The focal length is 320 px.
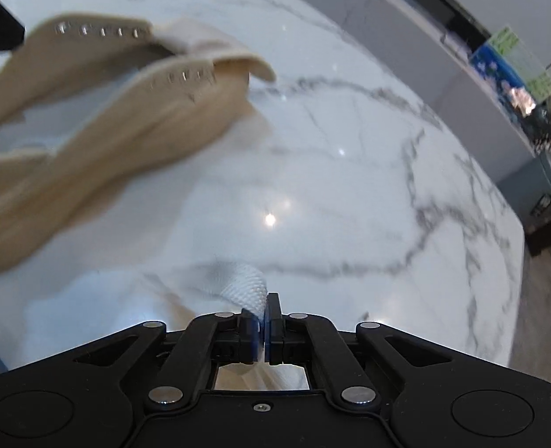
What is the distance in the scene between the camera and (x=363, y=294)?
0.830ft

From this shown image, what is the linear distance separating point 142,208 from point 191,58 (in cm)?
10.1

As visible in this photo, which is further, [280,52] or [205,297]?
[280,52]

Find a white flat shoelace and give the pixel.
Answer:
(241, 284)

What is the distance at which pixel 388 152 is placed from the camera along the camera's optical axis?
35.2cm

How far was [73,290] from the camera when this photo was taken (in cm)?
16.5

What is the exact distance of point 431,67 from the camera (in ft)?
3.90

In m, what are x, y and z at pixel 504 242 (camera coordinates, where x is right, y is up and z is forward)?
(0.342, -0.028, 0.405)

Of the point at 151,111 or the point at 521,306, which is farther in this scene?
the point at 521,306

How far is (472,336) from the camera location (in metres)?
0.29

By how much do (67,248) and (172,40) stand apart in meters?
0.15

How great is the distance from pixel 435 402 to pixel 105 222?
20.0cm

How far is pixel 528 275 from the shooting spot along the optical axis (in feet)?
4.02

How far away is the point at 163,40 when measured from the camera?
0.642 ft

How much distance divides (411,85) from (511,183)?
24.19 inches

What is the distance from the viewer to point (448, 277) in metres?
0.31

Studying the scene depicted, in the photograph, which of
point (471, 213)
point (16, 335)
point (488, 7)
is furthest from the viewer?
point (488, 7)

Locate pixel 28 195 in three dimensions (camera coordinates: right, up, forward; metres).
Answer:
(-0.113, 0.013, 0.121)
